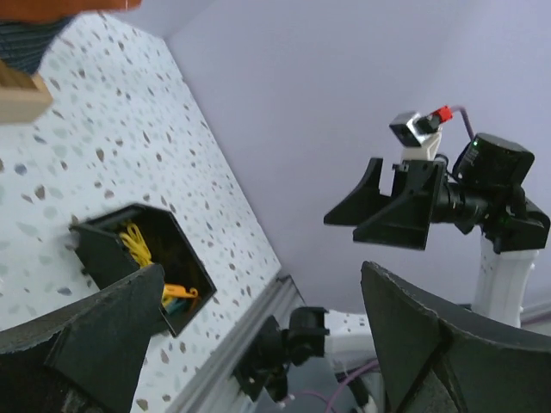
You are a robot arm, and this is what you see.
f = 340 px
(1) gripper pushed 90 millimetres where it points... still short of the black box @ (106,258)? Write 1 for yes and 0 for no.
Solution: 1
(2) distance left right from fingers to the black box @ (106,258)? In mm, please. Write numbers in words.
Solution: two hundred two millimetres to the left
